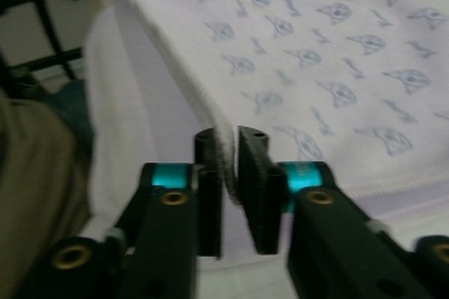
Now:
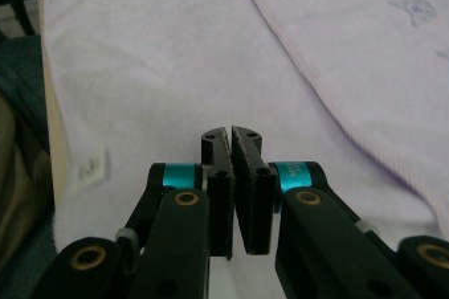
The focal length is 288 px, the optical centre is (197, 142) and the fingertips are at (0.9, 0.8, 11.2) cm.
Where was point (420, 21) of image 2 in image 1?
[372, 51]
